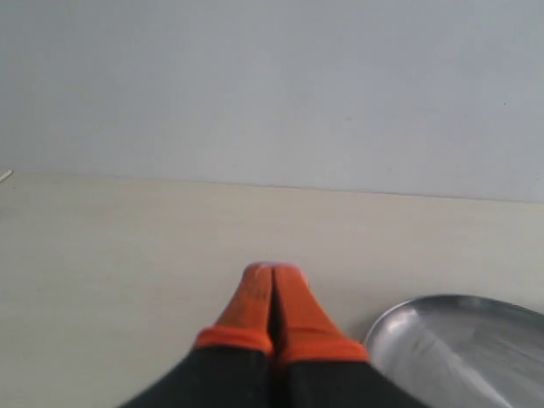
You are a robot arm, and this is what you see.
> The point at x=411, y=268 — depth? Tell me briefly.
In camera coordinates, the point at x=411, y=268 has a depth of 518 millimeters.
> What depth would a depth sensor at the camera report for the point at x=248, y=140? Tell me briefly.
In camera coordinates, the point at x=248, y=140 has a depth of 660 millimeters.
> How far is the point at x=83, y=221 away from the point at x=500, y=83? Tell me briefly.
The straight-line distance between the point at x=83, y=221 and the point at x=500, y=83 is 611 millimeters.
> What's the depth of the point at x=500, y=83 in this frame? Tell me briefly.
The camera sees the point at x=500, y=83 at a depth of 622 millimeters.
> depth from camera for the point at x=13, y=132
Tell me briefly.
The point at x=13, y=132 lies at roughly 651 millimeters from the camera.
